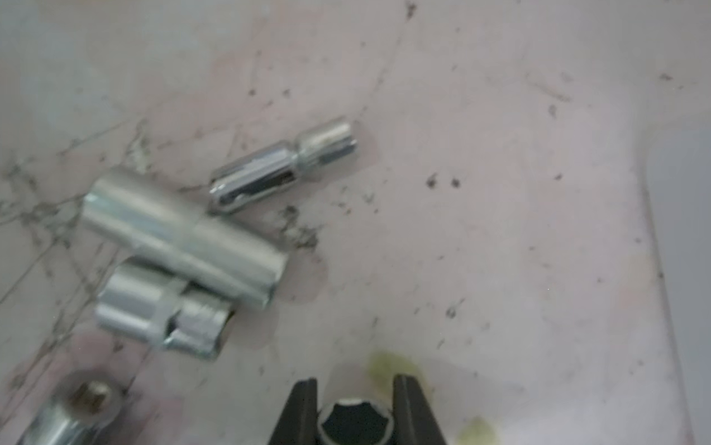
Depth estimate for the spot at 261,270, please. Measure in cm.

9.0 centimetres

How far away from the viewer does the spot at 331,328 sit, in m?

0.108 metres

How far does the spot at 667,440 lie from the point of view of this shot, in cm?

11.6 centimetres

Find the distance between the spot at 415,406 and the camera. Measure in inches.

3.4 inches

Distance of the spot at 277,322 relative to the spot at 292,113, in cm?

5.4 centimetres

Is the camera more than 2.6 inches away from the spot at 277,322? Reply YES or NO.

YES

